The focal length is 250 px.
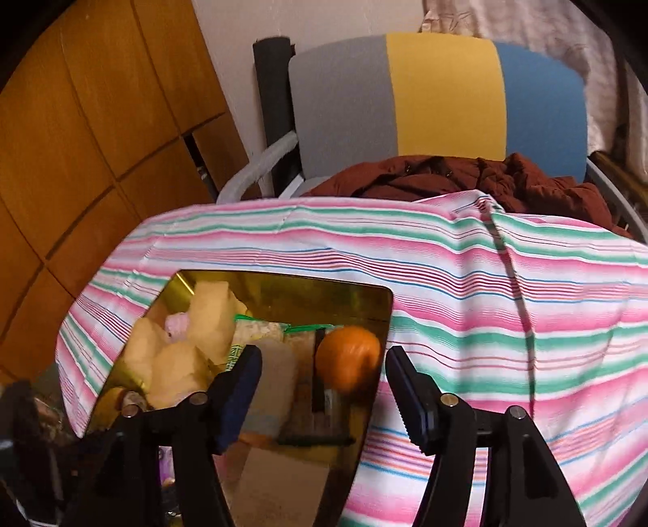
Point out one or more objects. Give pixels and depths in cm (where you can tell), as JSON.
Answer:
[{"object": "maroon jacket", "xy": [466, 178]}, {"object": "tin", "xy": [284, 280], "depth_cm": 22.8}, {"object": "orange", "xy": [348, 361], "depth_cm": 15.2}, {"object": "striped cloth", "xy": [486, 284], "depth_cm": 22.1}]

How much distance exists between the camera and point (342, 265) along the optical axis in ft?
0.917

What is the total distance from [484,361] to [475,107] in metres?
0.770

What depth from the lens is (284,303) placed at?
10.01 inches

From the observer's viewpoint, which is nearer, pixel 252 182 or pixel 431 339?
pixel 431 339

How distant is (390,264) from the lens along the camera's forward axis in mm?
271

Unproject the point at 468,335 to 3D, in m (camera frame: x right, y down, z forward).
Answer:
(0.134, 0.047, 0.198)

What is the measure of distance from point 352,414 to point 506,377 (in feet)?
0.439

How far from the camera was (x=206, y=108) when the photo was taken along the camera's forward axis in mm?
898

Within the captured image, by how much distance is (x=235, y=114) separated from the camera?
1.074m

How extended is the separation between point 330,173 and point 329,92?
0.317 m

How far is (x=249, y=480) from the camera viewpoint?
108mm

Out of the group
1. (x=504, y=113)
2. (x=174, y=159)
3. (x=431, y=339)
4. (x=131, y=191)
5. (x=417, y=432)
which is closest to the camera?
(x=417, y=432)

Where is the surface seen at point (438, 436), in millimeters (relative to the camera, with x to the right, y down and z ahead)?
(38, 50, 64)

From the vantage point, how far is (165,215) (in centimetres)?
58.3

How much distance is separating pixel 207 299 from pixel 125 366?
145 mm

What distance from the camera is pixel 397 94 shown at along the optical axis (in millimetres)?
592

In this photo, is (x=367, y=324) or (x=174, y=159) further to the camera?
(x=174, y=159)
